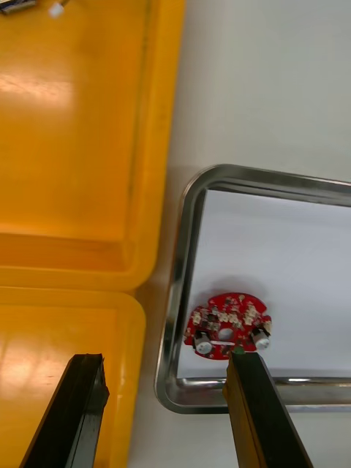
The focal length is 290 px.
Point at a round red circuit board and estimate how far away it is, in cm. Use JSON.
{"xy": [234, 320], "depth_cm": 29.7}
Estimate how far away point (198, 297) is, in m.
0.299
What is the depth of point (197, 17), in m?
0.244
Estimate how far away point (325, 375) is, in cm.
35.3
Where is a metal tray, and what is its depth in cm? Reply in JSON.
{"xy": [171, 392], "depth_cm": 29.9}
